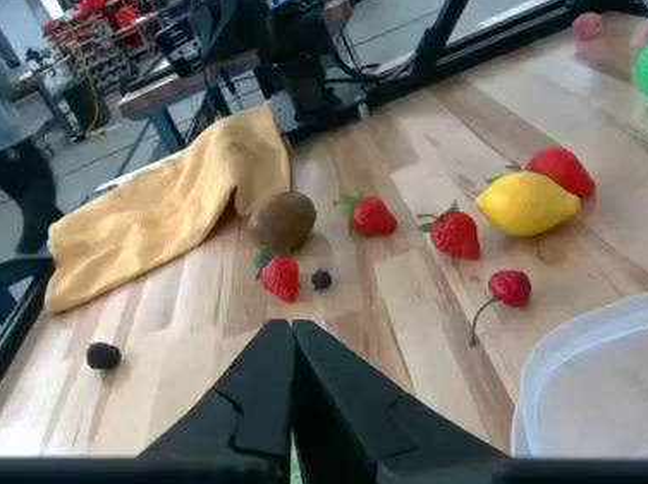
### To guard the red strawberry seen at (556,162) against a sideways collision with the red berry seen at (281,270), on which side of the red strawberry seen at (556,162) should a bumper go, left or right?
Left.

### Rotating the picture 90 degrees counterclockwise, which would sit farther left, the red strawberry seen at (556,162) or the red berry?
The red strawberry.

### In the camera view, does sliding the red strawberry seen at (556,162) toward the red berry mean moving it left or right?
Left.

